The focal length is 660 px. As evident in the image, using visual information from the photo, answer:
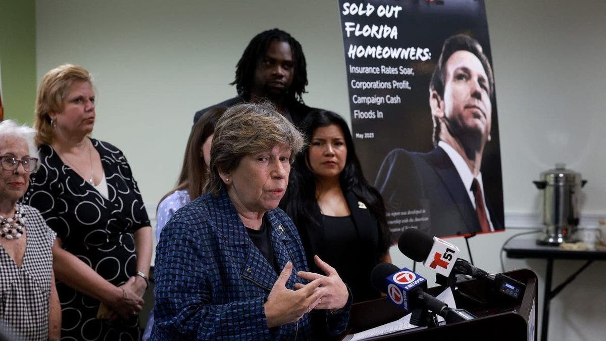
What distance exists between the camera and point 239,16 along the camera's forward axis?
4.84 meters

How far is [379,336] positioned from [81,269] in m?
1.53

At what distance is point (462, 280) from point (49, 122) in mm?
1831

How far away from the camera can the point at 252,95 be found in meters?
2.78

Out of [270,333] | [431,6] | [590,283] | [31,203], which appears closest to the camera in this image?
[270,333]

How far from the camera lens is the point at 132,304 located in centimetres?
260

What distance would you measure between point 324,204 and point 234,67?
250 cm

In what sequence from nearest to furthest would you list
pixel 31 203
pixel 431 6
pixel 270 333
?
1. pixel 270 333
2. pixel 31 203
3. pixel 431 6

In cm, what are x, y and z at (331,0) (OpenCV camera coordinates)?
(20, -121, 475)

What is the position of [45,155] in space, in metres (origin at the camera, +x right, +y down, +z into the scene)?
(-1.01, -0.06, 2.60)

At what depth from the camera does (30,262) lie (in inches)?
87.5

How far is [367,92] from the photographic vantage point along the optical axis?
280 centimetres

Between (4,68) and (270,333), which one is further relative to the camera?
(4,68)

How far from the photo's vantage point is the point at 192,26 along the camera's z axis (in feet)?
16.1

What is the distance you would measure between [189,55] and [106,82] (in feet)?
2.27

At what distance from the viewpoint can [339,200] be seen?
2654 millimetres

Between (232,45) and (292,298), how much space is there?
3701 mm

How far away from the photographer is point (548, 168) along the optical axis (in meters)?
4.54

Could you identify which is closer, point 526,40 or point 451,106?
point 451,106

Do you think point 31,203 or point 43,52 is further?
point 43,52

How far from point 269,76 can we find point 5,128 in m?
1.02

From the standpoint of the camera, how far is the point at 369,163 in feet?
9.26

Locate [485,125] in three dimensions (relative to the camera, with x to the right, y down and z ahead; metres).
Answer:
(0.87, -0.22, 3.18)
